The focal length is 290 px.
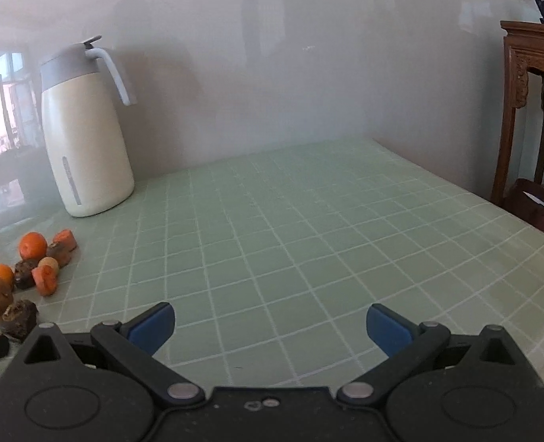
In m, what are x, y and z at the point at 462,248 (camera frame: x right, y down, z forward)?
(0.173, 0.022, 0.231)

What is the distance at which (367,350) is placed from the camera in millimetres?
159

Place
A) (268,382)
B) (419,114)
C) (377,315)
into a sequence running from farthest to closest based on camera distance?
(419,114), (268,382), (377,315)

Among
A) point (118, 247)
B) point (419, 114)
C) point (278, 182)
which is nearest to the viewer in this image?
point (118, 247)

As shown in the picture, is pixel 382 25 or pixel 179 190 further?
pixel 382 25

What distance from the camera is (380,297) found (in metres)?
0.196

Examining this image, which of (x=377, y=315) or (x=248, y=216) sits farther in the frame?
(x=248, y=216)

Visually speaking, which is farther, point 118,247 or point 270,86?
point 270,86

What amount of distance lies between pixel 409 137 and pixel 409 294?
546mm

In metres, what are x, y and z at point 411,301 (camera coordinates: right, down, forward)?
(0.098, 0.056, 0.188)

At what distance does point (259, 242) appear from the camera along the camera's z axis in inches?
11.08

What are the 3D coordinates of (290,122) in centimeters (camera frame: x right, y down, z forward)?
(3.6, -18.8, 54.6)

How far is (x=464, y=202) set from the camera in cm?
30.3

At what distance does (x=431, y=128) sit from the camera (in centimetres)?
63.2

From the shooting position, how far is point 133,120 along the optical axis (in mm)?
464

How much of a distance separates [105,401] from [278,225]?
26.4cm

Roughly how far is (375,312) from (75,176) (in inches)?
16.35

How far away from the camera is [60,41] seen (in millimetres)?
357

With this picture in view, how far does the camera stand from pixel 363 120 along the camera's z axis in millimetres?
581

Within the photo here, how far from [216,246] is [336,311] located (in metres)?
0.138

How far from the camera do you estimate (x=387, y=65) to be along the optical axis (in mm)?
541

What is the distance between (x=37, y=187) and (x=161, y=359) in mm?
510

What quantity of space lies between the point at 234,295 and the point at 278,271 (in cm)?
4.2
